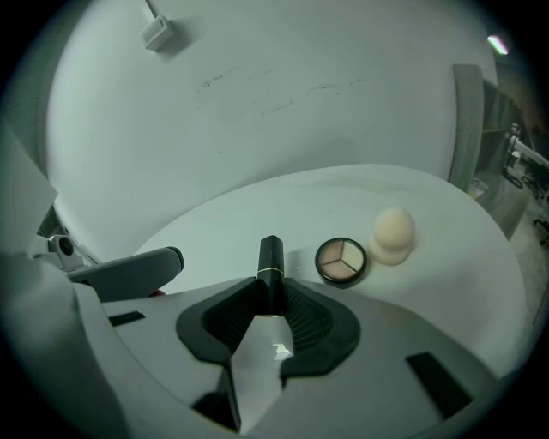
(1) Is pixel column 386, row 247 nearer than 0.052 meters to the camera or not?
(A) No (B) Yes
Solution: A
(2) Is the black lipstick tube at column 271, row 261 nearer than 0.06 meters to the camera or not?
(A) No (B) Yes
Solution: A
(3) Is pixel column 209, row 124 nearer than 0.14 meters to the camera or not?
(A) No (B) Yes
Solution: A
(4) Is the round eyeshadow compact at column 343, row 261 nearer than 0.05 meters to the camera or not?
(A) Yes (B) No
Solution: B
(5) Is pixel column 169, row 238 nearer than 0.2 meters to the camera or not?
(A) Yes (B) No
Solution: B
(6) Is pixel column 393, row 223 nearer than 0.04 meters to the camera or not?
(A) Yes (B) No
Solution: B
